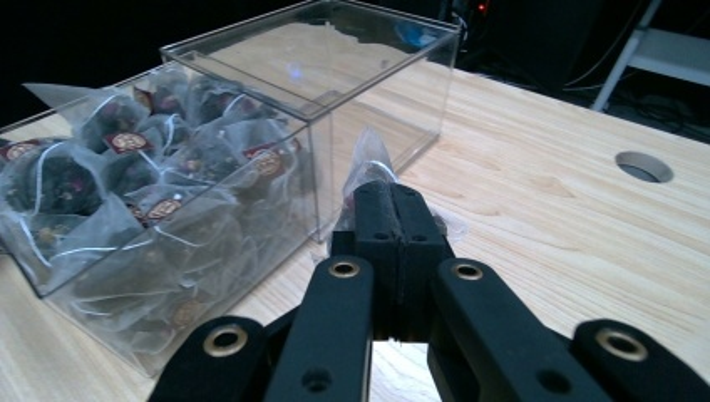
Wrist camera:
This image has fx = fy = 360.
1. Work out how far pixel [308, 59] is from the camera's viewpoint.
39.7cm
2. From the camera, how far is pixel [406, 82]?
27.4cm
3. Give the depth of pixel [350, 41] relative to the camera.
39.0cm
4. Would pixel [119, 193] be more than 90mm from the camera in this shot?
yes
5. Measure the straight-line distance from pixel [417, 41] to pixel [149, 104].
23.3cm
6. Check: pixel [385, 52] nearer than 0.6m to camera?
yes
